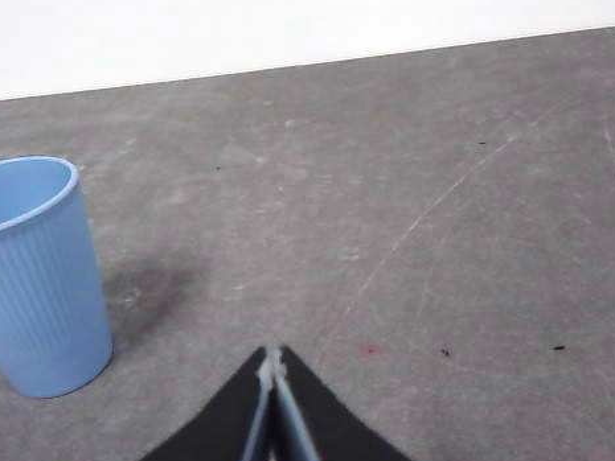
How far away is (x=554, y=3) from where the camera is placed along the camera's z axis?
2.284 feet

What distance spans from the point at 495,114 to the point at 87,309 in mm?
390

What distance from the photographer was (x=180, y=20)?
725 millimetres

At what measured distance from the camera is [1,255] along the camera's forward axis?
0.249m

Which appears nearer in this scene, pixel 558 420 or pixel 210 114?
pixel 558 420

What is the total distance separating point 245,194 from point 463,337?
0.223 m

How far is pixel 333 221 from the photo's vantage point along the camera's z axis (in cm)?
41.6

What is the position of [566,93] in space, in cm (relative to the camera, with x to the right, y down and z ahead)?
(23.1, -12.3, 55.4)

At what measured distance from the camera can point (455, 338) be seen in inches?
11.99

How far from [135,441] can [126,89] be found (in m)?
0.575

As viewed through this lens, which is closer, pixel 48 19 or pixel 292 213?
pixel 292 213

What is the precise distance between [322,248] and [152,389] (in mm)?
144

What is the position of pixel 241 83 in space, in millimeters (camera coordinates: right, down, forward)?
(-79, -174, 708)

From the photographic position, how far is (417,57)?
2.307ft

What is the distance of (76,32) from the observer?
0.738 m

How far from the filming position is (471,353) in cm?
29.4

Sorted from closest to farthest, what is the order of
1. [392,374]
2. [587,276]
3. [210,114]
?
[392,374]
[587,276]
[210,114]

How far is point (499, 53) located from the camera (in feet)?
2.205

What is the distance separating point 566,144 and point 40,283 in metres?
0.386

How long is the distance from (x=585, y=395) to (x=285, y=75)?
0.534 m

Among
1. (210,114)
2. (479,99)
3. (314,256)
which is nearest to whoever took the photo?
(314,256)

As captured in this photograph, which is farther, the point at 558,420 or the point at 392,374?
the point at 392,374

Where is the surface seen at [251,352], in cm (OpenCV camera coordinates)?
(-3.0, 6.5, 31.4)
